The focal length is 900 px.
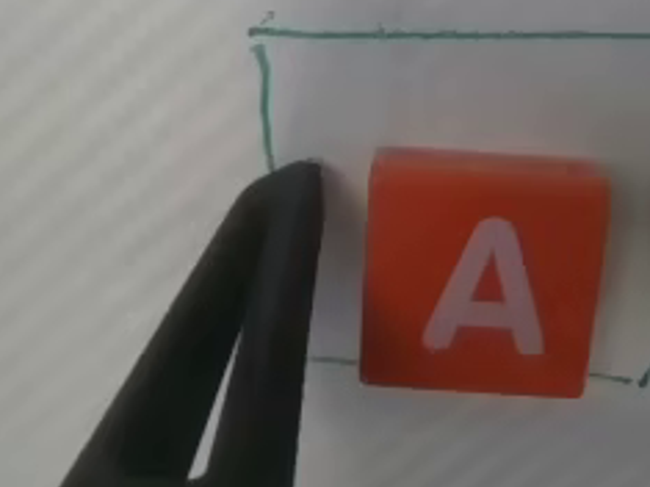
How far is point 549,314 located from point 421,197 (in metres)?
0.02

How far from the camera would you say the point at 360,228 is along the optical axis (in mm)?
127

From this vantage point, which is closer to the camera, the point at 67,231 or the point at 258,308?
the point at 258,308

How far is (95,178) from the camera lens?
129 mm

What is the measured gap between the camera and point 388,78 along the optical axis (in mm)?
121

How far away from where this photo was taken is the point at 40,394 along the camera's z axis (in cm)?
14.0

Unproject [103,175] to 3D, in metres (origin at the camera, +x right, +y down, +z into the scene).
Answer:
(-0.030, -0.009, 0.129)

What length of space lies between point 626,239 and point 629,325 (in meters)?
0.01

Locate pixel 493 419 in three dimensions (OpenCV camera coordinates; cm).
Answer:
(2.6, 2.6, 13.4)

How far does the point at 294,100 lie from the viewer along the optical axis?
0.12 m

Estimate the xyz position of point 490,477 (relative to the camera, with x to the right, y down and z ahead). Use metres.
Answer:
(0.026, 0.036, 0.136)

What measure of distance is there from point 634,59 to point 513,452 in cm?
6.1

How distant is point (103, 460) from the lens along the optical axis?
9.0 centimetres

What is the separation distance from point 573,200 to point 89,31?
2.66 inches

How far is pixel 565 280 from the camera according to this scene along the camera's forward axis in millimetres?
111

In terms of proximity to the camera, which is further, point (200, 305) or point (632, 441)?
point (632, 441)

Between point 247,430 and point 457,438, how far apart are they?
0.170ft

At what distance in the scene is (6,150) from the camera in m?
0.13

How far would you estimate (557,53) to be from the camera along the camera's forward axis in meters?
0.12

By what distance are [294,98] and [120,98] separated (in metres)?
0.02
